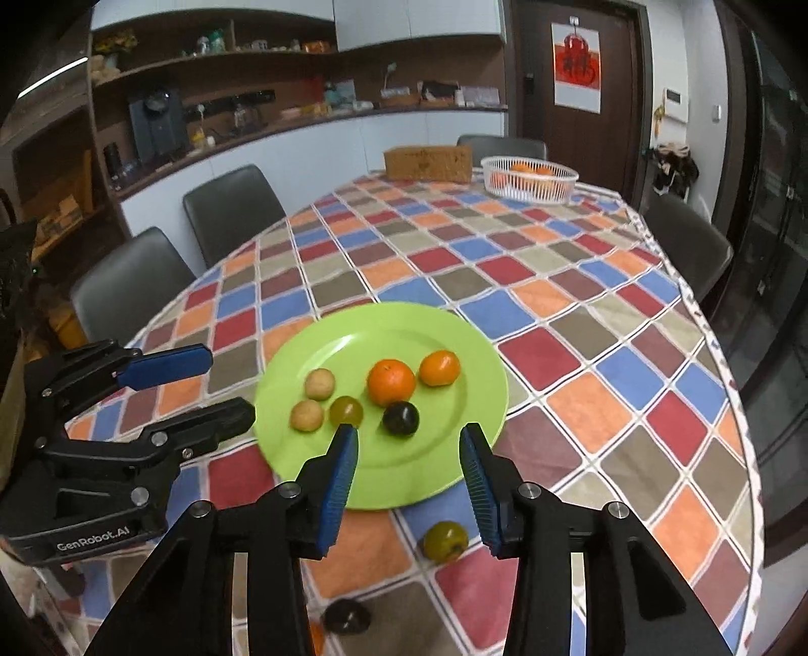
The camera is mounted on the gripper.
Query: How broad is the dark fruit @ (402,420)?
Result: 27 mm
Query: Give me the direct distance from the white basket @ (528,187) to the dark fruit @ (402,420).
Result: 679 mm
Query: How much distance separates the camera from the green fruit @ (444,543)?
Result: 157 mm
